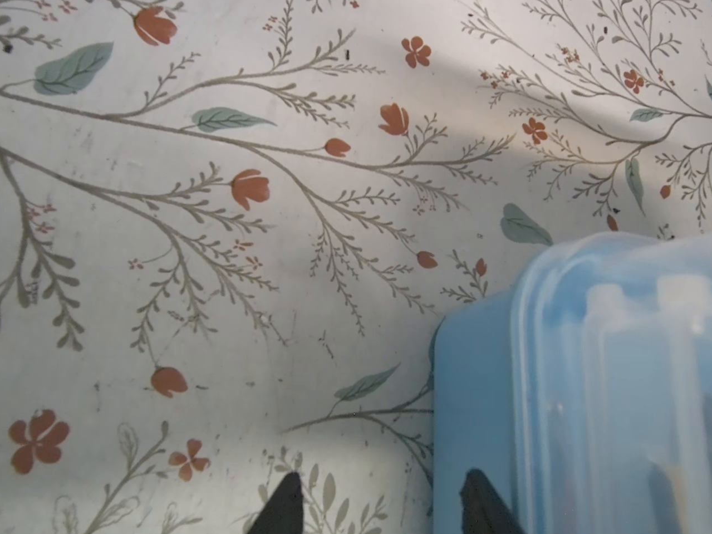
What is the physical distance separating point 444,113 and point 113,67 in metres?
0.14

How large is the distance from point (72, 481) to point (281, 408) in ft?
0.22

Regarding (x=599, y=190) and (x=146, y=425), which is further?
(x=599, y=190)

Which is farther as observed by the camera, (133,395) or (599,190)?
(599,190)

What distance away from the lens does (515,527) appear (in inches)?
2.79

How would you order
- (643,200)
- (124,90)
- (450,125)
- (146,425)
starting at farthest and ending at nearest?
(643,200)
(450,125)
(124,90)
(146,425)

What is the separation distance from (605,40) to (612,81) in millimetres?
27

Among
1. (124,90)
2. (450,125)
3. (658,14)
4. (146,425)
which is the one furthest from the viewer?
(658,14)

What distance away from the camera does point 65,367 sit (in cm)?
13.1

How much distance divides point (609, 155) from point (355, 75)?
0.15 m

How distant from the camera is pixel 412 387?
0.15 meters

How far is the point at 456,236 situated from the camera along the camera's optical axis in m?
0.17

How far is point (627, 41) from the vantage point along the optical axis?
0.23 meters

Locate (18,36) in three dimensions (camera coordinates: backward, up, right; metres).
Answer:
(-0.151, 0.080, -0.125)

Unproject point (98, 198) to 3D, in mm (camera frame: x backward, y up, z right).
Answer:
(-145, 23, -93)

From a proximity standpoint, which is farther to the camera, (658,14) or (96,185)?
(658,14)

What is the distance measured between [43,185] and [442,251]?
0.15 meters

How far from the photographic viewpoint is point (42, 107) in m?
0.15

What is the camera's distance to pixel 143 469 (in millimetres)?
129

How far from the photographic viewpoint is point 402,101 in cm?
18.4

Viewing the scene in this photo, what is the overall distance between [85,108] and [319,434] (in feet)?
0.48

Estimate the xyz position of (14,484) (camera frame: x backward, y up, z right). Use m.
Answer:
(-0.122, -0.063, -0.105)

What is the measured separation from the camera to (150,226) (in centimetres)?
14.6
